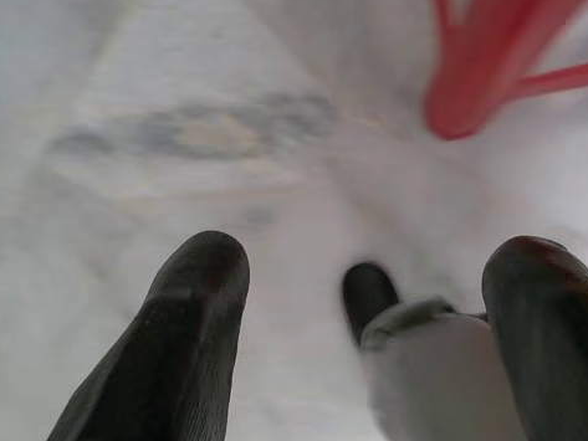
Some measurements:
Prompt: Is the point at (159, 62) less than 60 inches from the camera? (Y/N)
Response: Y

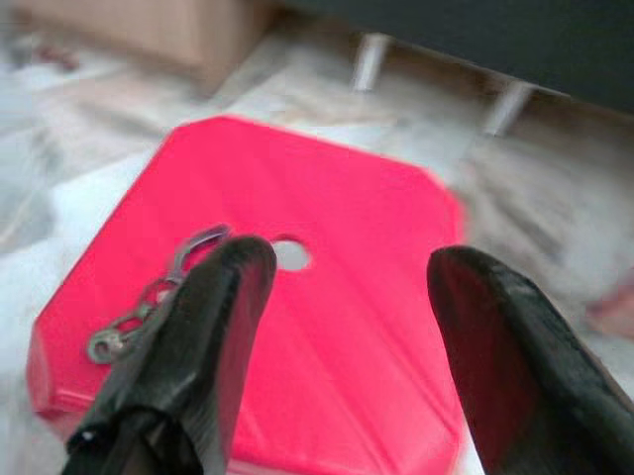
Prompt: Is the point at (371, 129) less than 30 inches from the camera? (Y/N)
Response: N

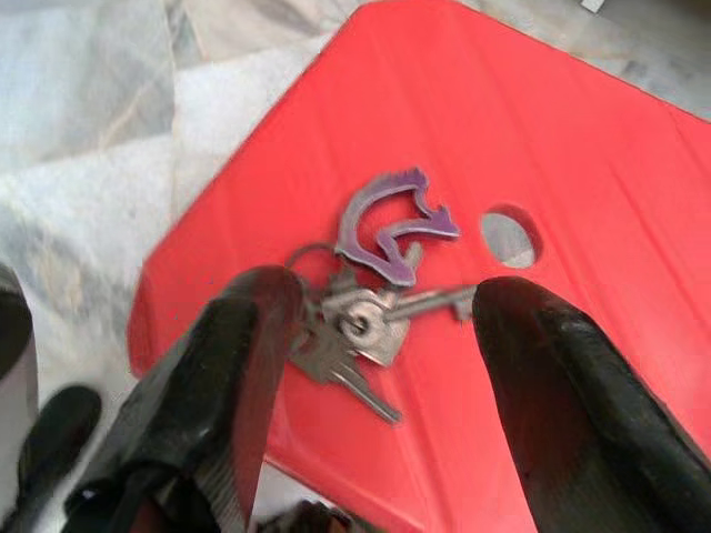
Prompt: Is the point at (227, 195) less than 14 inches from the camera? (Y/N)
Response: Y

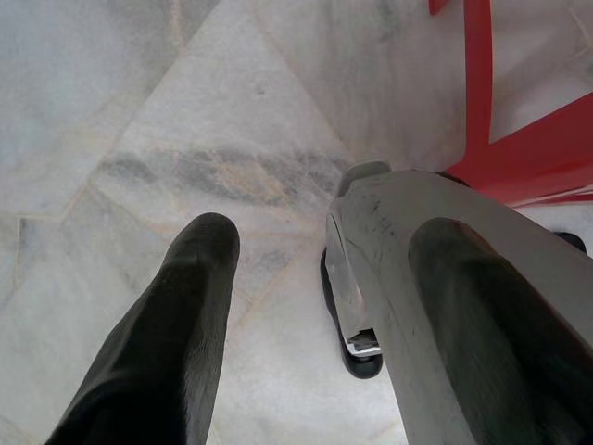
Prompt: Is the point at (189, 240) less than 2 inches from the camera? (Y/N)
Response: N

